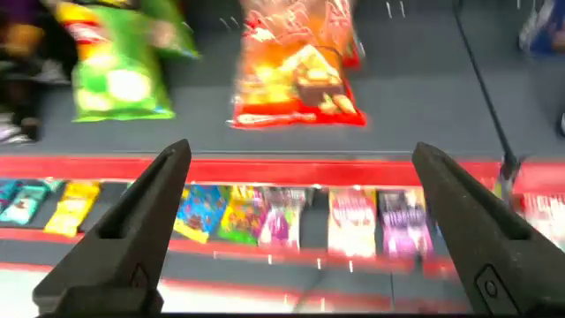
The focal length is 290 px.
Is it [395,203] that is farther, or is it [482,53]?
[395,203]

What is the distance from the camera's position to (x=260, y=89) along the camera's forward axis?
0.38 m

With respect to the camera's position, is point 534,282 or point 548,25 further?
point 548,25

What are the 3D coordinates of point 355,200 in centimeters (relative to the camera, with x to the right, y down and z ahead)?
(17.4, 8.7, 70.4)

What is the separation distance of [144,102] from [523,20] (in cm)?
56.8

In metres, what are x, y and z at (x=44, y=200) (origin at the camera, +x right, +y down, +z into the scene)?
(-0.788, 0.117, 0.952)

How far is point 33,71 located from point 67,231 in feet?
1.79

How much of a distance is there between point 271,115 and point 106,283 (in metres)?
0.33

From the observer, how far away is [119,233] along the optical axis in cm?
8.6

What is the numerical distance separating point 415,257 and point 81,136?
694 millimetres

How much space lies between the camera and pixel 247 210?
0.76 meters

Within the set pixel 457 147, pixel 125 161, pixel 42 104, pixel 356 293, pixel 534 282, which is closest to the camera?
pixel 534 282

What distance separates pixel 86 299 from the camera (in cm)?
6.4

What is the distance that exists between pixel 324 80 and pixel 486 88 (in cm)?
21.7

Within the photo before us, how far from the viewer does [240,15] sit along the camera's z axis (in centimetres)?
51.4

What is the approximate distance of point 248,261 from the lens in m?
1.08

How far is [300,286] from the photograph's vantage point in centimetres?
102.1

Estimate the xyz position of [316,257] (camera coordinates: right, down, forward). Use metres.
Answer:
(0.079, 0.221, 0.696)

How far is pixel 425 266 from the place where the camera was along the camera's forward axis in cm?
66.4

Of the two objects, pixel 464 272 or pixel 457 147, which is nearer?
pixel 464 272

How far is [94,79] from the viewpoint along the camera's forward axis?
1.317 feet

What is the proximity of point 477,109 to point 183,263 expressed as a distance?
1074 mm

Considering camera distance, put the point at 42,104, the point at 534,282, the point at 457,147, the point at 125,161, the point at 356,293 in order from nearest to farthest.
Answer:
the point at 534,282 → the point at 457,147 → the point at 125,161 → the point at 42,104 → the point at 356,293
